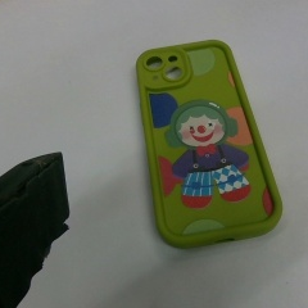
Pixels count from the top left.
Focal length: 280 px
What's the camera's distance to the case @ 208,145 in cm? Round it. Leave out the unit.
=> 18
If you stretched a string from the case @ 208,145 straight to the spot at 236,55, how long would it be in cm? Round it. Leave out the unit.
=> 9
Determine whether the spot at 125,105 or the spot at 136,221 is closer to the camera.
=> spot at 136,221
Give me the depth of the spot at 200,191. I need it in cm. Round it. Leave out the unit.
=> 17
Tell me the distance between the camera and the spot at 234,72. I need it in cm. Round it. Leave out the unit.
=> 20
What's the camera depth reading for the spot at 236,55 in cm? Round it. Leave out the unit.
=> 22
